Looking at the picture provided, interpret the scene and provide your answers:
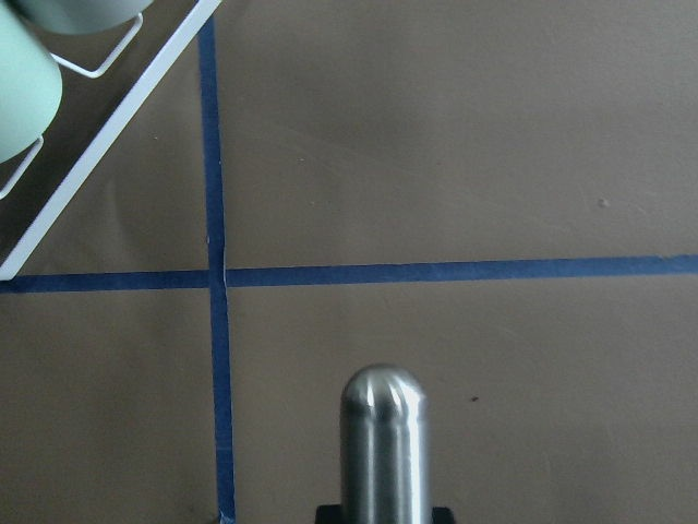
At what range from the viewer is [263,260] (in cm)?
27.8

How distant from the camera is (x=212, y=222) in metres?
0.28

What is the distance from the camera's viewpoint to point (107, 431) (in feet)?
0.94

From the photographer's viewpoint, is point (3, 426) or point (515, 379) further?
point (3, 426)

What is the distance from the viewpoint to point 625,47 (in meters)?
0.26

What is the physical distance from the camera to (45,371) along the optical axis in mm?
288

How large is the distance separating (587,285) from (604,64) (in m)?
0.12

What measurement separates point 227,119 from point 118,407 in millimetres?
172

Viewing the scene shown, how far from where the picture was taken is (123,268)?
285 mm

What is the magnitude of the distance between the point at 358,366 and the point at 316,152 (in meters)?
0.12

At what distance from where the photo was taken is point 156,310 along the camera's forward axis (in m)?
0.28

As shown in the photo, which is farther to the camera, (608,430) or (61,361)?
(61,361)

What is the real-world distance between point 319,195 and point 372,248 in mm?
41

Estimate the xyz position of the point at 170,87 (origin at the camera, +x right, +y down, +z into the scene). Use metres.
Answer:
(-0.100, -0.099, 0.283)

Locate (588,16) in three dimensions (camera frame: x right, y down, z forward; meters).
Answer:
(0.125, -0.130, 0.264)

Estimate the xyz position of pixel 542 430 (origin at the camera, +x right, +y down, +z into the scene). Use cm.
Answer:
(10.1, 8.7, 26.6)

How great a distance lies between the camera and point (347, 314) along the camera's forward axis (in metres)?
0.27

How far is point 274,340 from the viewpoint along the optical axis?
0.910 ft

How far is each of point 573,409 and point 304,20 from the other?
253 mm

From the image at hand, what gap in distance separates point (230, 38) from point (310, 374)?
0.19m

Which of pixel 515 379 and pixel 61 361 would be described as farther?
pixel 61 361
